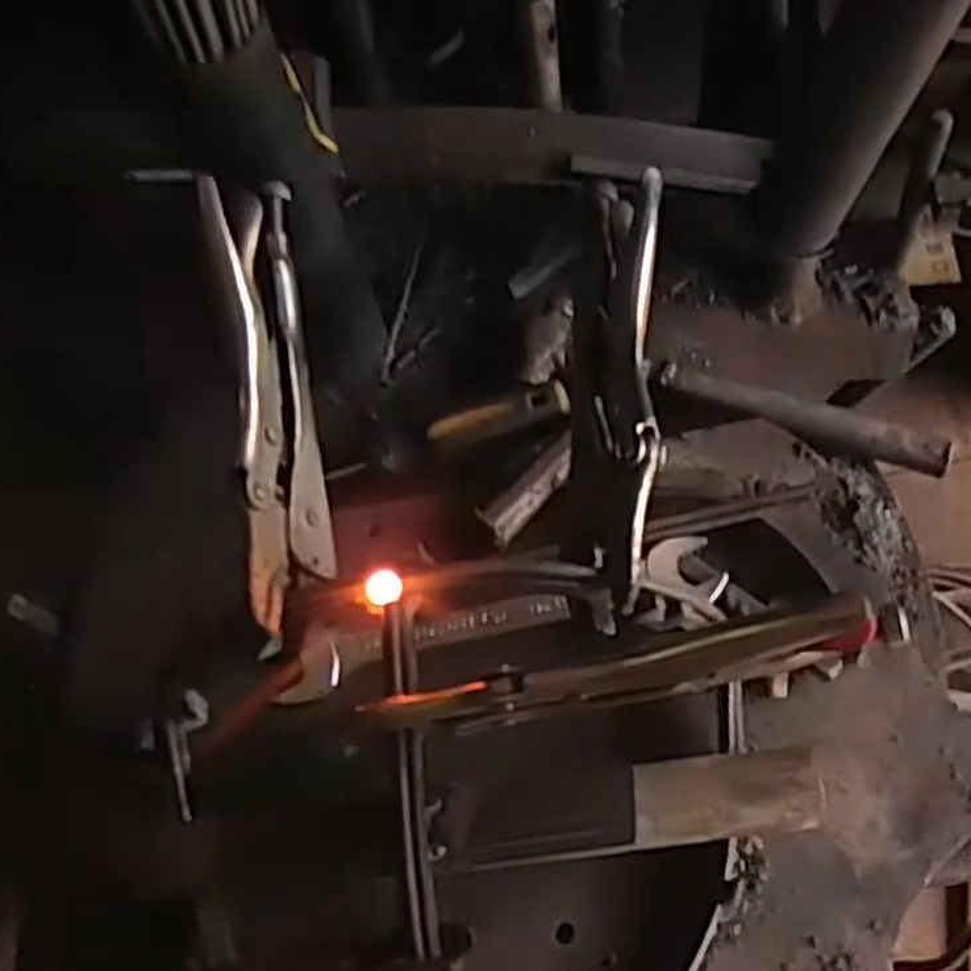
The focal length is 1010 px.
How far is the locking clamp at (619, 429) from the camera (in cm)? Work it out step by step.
Edge pixels: (619, 187), (619, 635)
Actual size ~ 19.0 cm
Size in pixels = 635 - 187 = 448 px
Depth = focal length * actual size / size in pixels = 1010 * 19.0 / 448 = 42.8 cm
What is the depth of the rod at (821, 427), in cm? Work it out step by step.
Edge pixels: (653, 373), (952, 462)
Actual size ~ 16.6 cm
Size in pixels = sqrt((952 - 653)**2 + (462 - 373)**2) = 312 px
Depth = focal length * actual size / size in pixels = 1010 * 16.6 / 312 = 53.7 cm
